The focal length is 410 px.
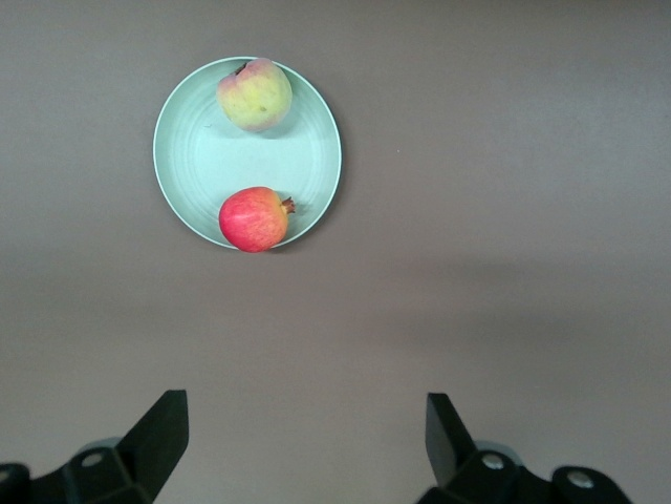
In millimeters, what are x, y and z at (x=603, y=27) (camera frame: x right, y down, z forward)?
(315, -268, 477)

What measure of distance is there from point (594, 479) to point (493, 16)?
522 mm

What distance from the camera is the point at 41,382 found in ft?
1.877

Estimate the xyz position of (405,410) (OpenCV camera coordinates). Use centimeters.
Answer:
(9.4, 22.0, 57.0)

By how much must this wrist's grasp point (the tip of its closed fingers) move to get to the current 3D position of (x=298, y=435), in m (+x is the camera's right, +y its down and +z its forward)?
(-0.047, 0.201, 0.417)

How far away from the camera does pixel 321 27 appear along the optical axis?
482mm

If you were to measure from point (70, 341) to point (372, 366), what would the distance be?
42.2 cm

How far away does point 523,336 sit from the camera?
0.548m

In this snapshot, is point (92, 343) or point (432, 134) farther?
point (92, 343)

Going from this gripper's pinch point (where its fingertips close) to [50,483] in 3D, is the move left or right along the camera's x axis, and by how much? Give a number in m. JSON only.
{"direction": "left", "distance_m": 0.063}

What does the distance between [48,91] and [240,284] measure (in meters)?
0.336

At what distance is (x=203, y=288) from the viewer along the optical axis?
0.544 meters

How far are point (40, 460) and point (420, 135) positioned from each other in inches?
28.05

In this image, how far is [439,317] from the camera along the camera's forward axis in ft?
1.788

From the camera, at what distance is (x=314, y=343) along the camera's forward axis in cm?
55.5

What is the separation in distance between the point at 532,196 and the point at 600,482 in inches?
18.76

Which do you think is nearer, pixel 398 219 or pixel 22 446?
pixel 398 219

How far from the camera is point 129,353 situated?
56.2cm

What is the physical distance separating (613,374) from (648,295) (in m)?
0.117

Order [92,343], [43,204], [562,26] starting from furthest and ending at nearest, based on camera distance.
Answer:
1. [92,343]
2. [43,204]
3. [562,26]

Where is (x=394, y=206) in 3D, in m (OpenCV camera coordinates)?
(0.072, -0.060, 0.520)

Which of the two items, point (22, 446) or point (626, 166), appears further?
point (22, 446)

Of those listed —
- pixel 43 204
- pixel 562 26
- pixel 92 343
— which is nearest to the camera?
pixel 562 26

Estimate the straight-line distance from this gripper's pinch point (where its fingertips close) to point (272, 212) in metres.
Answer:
0.318

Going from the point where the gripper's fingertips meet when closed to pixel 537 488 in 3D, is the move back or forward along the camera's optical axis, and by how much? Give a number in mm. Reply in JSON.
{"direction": "back", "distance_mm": 62}

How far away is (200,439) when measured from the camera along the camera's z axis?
58.5 cm

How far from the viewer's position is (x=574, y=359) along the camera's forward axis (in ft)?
1.811
